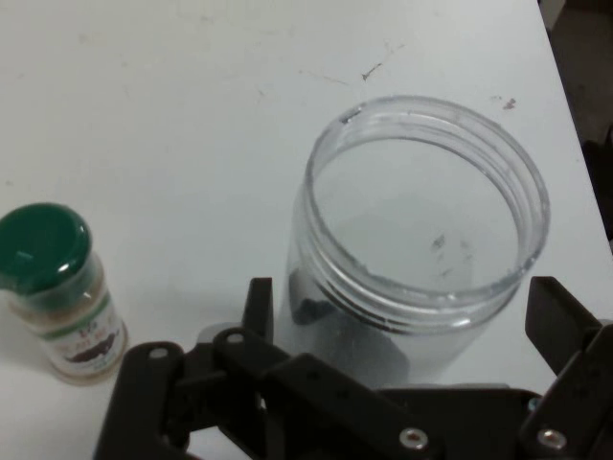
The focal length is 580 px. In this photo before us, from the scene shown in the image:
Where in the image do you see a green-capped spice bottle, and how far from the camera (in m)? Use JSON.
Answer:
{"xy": [60, 288], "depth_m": 0.210}

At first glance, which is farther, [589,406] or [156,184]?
[156,184]

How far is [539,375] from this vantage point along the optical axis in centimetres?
30.6

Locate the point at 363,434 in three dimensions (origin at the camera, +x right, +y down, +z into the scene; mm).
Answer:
(9, 33, 95)

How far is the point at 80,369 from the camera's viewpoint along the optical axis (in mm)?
268

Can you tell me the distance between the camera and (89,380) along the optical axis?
27.9 cm

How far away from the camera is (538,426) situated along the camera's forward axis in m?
0.098

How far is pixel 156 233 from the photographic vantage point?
0.331 m

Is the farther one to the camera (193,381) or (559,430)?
(193,381)

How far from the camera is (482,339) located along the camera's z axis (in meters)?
0.314

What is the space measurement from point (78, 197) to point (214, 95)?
0.367 feet

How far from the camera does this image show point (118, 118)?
37.1 cm

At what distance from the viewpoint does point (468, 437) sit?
0.340 ft

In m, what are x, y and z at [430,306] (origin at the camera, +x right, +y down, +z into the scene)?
(0.029, 0.018, 0.135)

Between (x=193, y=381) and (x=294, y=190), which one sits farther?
(x=294, y=190)

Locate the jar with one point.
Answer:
(421, 241)

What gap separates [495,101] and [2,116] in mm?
324

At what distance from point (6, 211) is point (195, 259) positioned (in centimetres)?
11.1

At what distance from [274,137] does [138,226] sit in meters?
0.104
